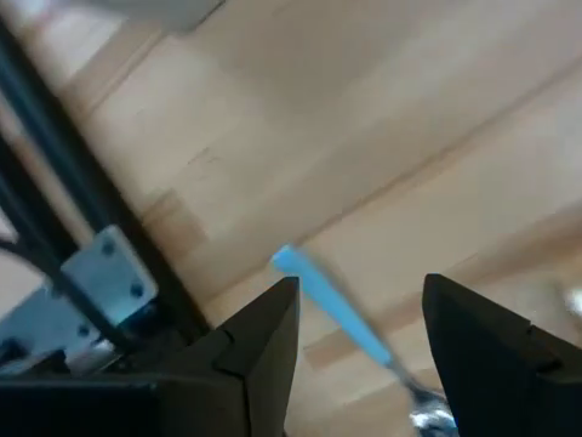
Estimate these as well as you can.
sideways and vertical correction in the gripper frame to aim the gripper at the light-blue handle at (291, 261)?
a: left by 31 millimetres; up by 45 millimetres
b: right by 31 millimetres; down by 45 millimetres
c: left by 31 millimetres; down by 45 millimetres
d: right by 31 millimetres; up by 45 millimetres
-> c
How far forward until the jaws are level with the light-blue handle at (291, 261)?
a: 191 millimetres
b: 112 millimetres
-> b
